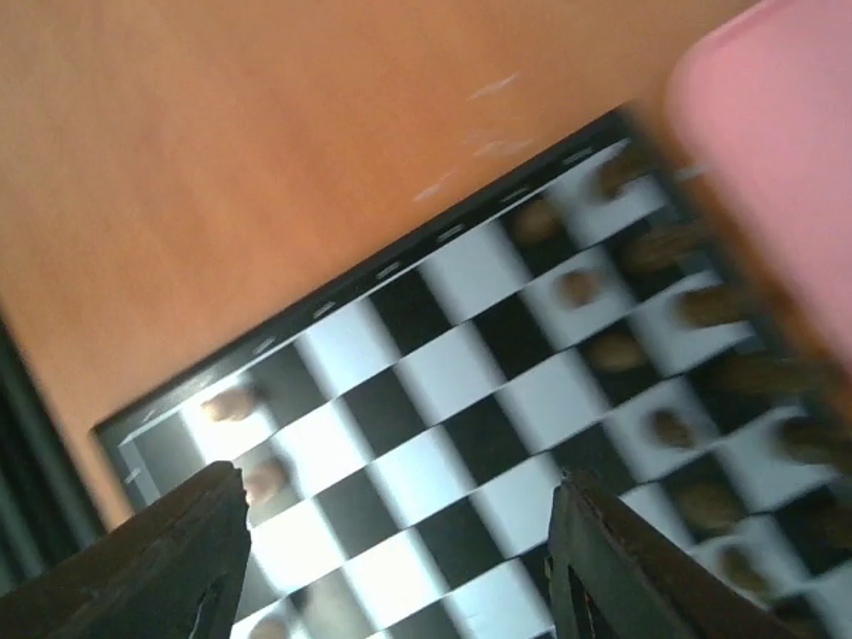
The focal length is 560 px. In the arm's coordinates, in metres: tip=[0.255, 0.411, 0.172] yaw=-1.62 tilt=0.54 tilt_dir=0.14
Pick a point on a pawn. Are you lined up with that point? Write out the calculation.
Pawn: pixel (668, 428)
Going straight down, the gripper lands at: (445, 406)
Offset right in the picture ≈ 0.091 m
Offset up in the picture ≈ -0.008 m
Picture right, in the arm's axes = (cos(yaw), sin(yaw)) = (cos(-1.62), sin(-1.62)) = (-0.049, -0.999)
Picture up, in the arm's axes = (-sin(yaw), cos(yaw)) = (0.999, -0.049)
Move = offset right × picture right + offset up × picture up = 0.091 × (-0.049, -0.999) + (-0.008) × (0.999, -0.049) = (-0.012, -0.091) m
Goal = tip + move = (0.255, 0.411) + (-0.012, -0.091) = (0.243, 0.320) m
Distance to move = √((-0.012)² + (-0.091)²) = 0.092 m
Lined up (within 0.02 m)? 0.092 ≥ 0.02, so no
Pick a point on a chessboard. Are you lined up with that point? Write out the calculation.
Chessboard: pixel (566, 323)
Going straight down, the gripper lands at: (445, 406)
Offset right in the picture ≈ 0.051 m
Offset up in the picture ≈ 0.036 m
Picture right, in the arm's axes = (cos(yaw), sin(yaw)) = (cos(-1.62), sin(-1.62)) = (-0.049, -0.999)
Picture up, in the arm's axes = (-sin(yaw), cos(yaw)) = (0.999, -0.049)
Move = offset right × picture right + offset up × picture up = 0.051 × (-0.049, -0.999) + 0.036 × (0.999, -0.049) = (0.033, -0.053) m
Goal = tip + move = (0.255, 0.411) + (0.033, -0.053) = (0.288, 0.358) m
Distance to move = √(0.033² + (-0.053)²) = 0.062 m
Lined up (within 0.02 m)? 0.062 ≥ 0.02, so no
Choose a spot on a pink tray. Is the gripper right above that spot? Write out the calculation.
Pink tray: pixel (761, 89)
Going straight down, the gripper lands at: (445, 406)
Offset right in the picture ≈ 0.139 m
Offset up in the picture ≈ 0.140 m
Picture right, in the arm's axes = (cos(yaw), sin(yaw)) = (cos(-1.62), sin(-1.62)) = (-0.049, -0.999)
Picture up, in the arm's axes = (-sin(yaw), cos(yaw)) = (0.999, -0.049)
Move = offset right × picture right + offset up × picture up = 0.139 × (-0.049, -0.999) + 0.140 × (0.999, -0.049) = (0.133, -0.146) m
Goal = tip + move = (0.255, 0.411) + (0.133, -0.146) = (0.388, 0.265) m
Distance to move = √(0.133² + (-0.146)²) = 0.197 m
Lined up (within 0.02 m)? 0.197 ≥ 0.02, so no
